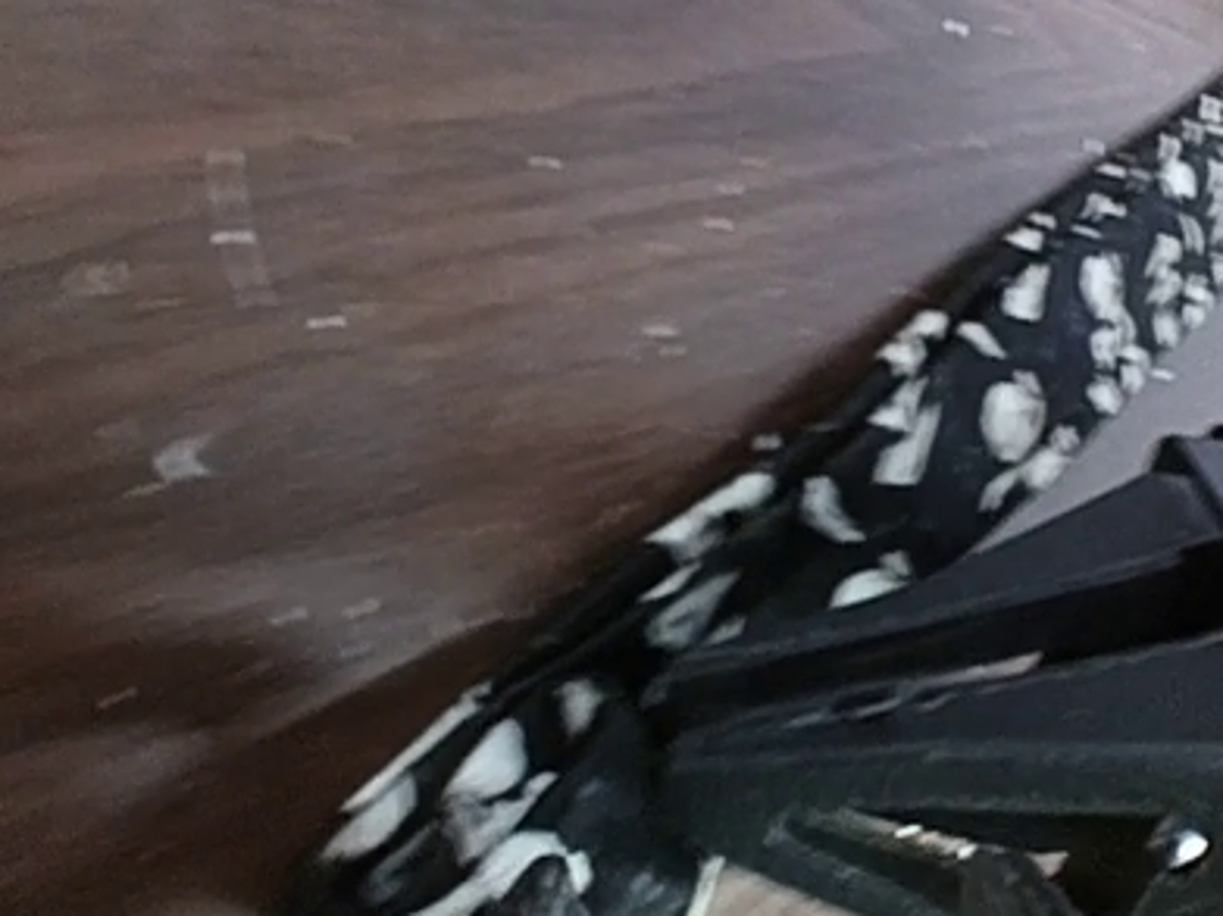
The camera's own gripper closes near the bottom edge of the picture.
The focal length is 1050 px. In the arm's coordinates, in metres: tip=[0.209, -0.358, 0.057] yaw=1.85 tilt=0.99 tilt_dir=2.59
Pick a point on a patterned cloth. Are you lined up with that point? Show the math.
Patterned cloth: pixel (986, 392)
Spot straight below the gripper: (555, 823)
Error right in the picture ~ 0.097 m
Error up in the picture ~ 0.063 m
Picture right, in the arm's axes = (cos(yaw), sin(yaw)) = (cos(1.85), sin(1.85)) = (-0.276, 0.961)
Picture up, in the arm's axes = (-sin(yaw), cos(yaw)) = (-0.961, -0.276)
Move = error right * picture right + error up * picture up = 0.097 * (-0.276, 0.961) + 0.063 * (-0.961, -0.276) = (-0.087, 0.076) m
Goal = tip + move = (0.209, -0.358) + (-0.087, 0.076) = (0.122, -0.282) m
Length of the move = sqrt((-0.087)**2 + 0.076**2) = 0.116 m
Lined up (within 0.02 m)? 0.116 >= 0.02, so no
